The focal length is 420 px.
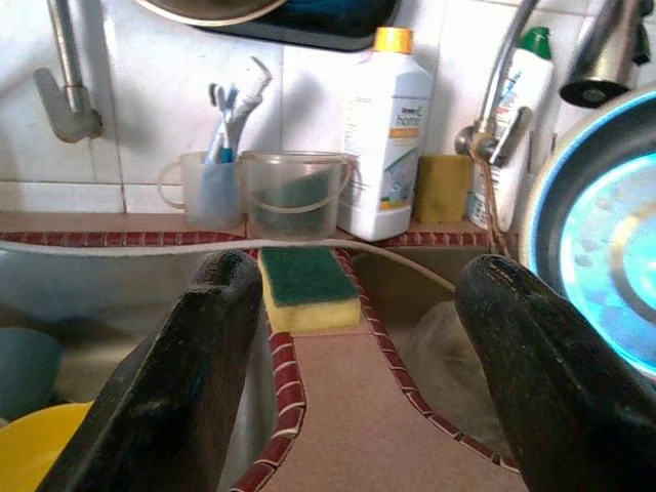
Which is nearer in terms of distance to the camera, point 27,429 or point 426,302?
point 27,429

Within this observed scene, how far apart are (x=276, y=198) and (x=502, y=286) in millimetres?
346

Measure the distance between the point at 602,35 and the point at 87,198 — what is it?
1.743 feet

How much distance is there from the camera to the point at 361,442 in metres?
0.216

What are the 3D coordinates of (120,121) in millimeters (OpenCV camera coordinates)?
(-236, -134, 459)

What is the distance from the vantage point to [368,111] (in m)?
0.430

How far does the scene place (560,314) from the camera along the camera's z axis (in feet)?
0.235

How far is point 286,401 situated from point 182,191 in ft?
0.978

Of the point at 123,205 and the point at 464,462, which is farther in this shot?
the point at 123,205

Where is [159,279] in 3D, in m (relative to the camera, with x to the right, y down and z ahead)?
(-0.185, 0.041, 0.442)

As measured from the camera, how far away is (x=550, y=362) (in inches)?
2.56

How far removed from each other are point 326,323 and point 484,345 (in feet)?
0.739

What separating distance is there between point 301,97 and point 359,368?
13.32 inches

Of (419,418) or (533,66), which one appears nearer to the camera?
(419,418)

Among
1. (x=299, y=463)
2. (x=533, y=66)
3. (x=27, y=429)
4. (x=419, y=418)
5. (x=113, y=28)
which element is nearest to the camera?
(x=299, y=463)

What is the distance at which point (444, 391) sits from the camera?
1.428 ft

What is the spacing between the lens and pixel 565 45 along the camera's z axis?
0.527 meters

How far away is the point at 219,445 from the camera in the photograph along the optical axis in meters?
0.073

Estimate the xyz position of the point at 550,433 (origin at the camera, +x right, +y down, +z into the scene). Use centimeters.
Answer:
(3.5, 3.0, 6.5)

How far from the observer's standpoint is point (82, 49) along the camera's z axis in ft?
1.396

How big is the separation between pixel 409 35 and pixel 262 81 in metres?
0.158

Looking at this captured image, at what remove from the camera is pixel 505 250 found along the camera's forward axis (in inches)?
20.68

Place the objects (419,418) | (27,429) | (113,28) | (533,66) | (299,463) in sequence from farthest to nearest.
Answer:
(533,66), (113,28), (27,429), (419,418), (299,463)
